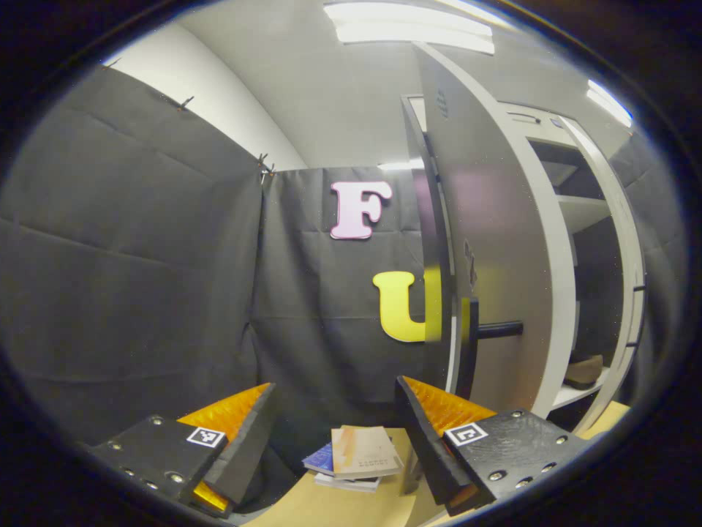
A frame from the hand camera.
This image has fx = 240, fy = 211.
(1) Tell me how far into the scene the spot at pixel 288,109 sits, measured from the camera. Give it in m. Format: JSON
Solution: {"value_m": 1.746}
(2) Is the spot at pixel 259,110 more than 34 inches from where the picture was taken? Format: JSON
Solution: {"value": true}
